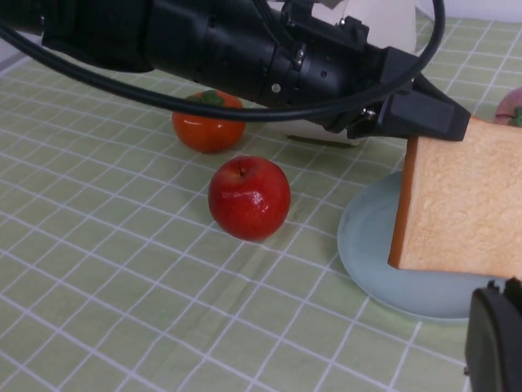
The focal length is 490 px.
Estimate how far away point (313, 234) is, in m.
0.490
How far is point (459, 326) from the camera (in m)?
0.390
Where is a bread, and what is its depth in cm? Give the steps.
Location: (475, 180)
Endpoints: (460, 272), (484, 121)
Span in the image = √((484 − 460)² + (272 − 121)²) = 153 px
Actual span ≈ 10.6 cm
Distance from the camera = focal length × actual span / span in the image = 490 × 10.6 / 153 = 33.9 cm
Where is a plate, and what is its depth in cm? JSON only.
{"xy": [429, 294], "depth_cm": 41.3}
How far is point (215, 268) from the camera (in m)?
0.478
